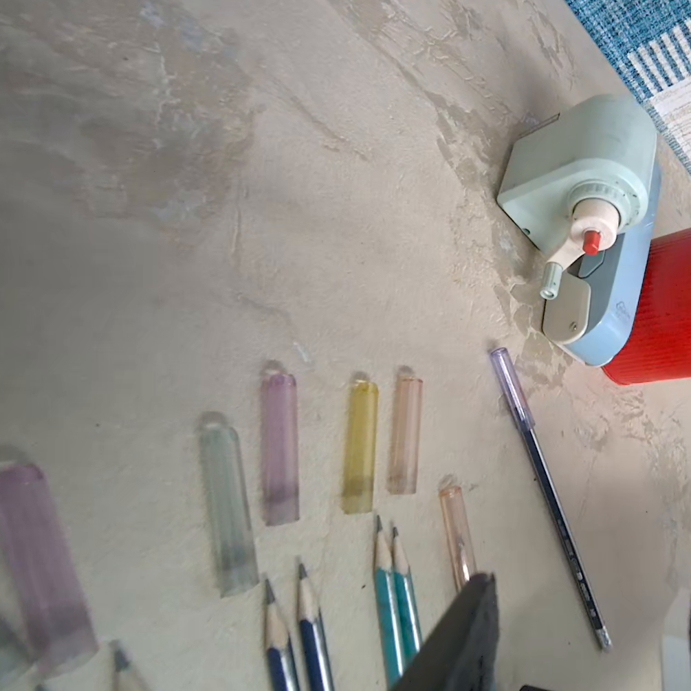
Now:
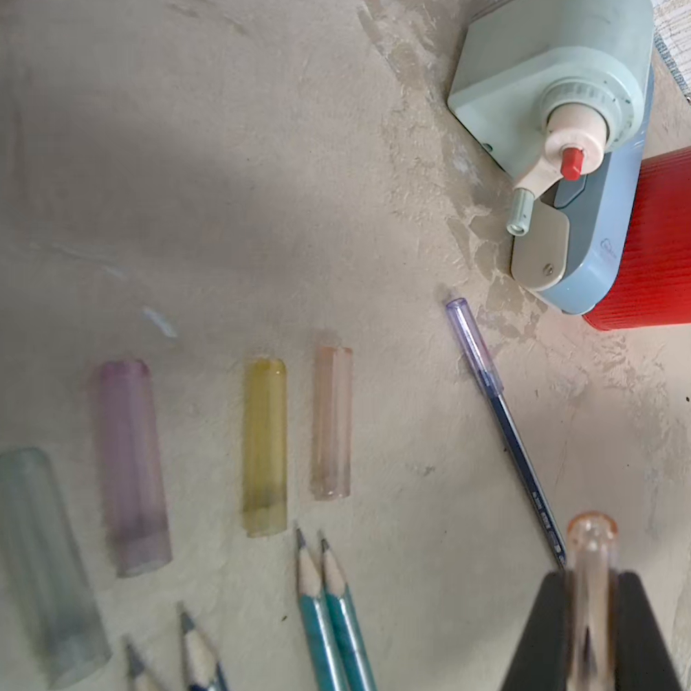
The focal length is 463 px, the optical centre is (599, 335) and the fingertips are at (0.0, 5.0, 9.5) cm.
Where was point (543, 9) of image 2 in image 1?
[570, 132]
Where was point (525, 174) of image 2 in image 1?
[555, 252]
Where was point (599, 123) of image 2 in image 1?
[613, 212]
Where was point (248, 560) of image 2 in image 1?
[343, 534]
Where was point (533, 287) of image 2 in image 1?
[560, 341]
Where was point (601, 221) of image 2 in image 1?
[616, 288]
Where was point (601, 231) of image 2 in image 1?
[616, 295]
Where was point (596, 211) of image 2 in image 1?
[612, 279]
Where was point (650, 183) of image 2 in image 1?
[658, 257]
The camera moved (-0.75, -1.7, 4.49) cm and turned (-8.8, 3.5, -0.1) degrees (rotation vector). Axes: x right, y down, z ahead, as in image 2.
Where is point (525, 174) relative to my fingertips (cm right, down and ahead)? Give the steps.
Match in image 1: (555, 252)
Lens distortion: small
With the camera's turn undone = (555, 252) rotated by (8.8, -3.5, 0.1) degrees = (524, 175)
Shift in x = 524 − 525 = -1 px, too small to triangulate
Depth ≈ 21.3 cm
Right of the camera ≈ -3.4 cm
Down from the camera ≈ -6.9 cm
Offset = (right, down, depth) − fingertips = (-3.4, -6.9, 21.3) − (0.0, 5.0, 9.5) = (-3.4, -11.9, 11.8) cm
Between the fingers? no
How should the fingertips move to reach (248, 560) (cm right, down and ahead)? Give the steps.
Match in image 1: (343, 534)
Lens distortion: small
With the camera's turn undone = (343, 534) rotated by (8.8, -3.5, 0.1) degrees = (319, 459)
Shift in y = 459 − 560 = -101 px
Pixels from centre = 459 − 335 = 124 px
Depth = (focal length × move down − pixels from centre × move ahead) ÷ shift = (463 × (-1.7) − 124 × 4.49) ÷ (-101) = (-787.1 − 556.76) ÷ (-101) = -1343.86 ÷ (-101) = 13.3 cm
Right of the camera ≈ -10.1 cm
Down from the camera ≈ 6.1 cm
Offset = (right, down, depth) − fingertips = (-10.1, 6.1, 13.3) − (0.0, 5.0, 9.5) = (-10.1, 1.1, 3.8) cm
Between the fingers? no
